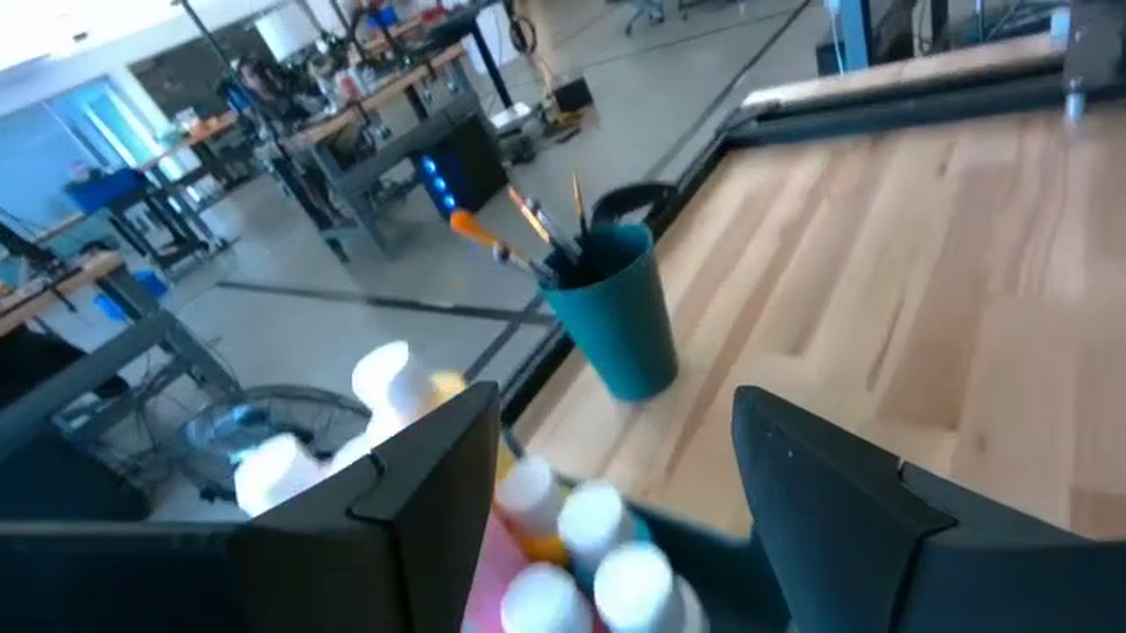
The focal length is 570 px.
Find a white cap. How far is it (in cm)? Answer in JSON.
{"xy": [546, 607], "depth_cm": 19.1}
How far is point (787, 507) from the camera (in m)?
0.085
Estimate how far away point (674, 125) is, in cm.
338.6
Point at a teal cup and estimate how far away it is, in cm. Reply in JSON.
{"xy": [607, 306], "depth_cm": 34.6}
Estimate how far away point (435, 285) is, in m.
2.895
